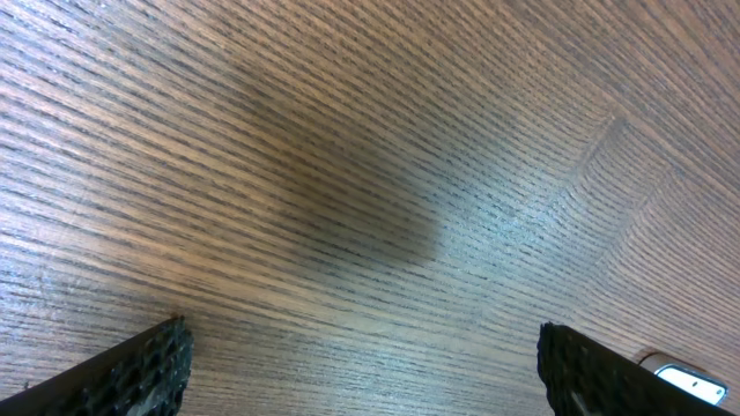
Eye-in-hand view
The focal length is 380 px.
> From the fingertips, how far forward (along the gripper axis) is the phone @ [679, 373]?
The phone @ [679, 373] is 5.2 centimeters ahead.
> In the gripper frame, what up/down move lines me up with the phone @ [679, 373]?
It's 7.3 centimeters down in the gripper's frame.
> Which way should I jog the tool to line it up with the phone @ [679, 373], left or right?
I'm going with right.
